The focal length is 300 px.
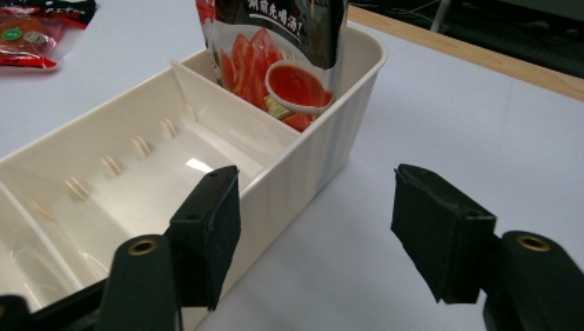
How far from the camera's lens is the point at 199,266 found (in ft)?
0.225

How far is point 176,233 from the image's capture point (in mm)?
67

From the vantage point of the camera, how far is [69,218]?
198mm

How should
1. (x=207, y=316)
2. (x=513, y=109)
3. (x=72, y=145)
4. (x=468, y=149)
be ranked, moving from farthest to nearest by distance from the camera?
1. (x=513, y=109)
2. (x=468, y=149)
3. (x=72, y=145)
4. (x=207, y=316)

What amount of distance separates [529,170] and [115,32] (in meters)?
0.442

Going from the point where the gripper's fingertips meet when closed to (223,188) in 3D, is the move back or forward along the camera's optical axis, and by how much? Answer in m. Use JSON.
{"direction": "back", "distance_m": 0.029}

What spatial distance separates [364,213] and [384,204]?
0.017 meters

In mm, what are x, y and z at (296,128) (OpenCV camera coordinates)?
(3, -21, 170)

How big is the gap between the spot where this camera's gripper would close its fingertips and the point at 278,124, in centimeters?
7.1

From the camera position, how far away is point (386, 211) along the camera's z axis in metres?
0.207

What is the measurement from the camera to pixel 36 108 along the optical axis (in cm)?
27.1

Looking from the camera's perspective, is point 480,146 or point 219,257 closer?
point 219,257

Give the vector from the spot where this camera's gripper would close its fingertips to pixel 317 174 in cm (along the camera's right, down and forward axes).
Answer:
(0.7, -0.4, 6.5)

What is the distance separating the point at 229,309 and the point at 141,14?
37.8 centimetres

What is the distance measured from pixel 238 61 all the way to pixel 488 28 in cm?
194.0

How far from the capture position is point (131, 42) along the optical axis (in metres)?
0.339

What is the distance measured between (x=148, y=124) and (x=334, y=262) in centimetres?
16.8

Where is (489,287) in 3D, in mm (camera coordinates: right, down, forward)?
(46, 28, 69)

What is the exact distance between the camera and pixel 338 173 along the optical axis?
22.6 cm

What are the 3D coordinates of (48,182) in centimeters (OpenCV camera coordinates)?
(-15.4, 1.0, 18.8)

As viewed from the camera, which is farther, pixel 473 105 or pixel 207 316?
pixel 473 105

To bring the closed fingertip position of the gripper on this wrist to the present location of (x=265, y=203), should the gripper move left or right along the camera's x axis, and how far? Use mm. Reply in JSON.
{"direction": "left", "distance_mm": 20}

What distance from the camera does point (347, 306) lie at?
17.1 cm

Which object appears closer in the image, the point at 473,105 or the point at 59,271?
the point at 59,271

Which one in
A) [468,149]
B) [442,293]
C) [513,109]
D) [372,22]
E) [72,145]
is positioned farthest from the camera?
[372,22]

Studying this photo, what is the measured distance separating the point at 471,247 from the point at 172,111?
22.5 centimetres

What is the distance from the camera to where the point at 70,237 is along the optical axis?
0.625ft
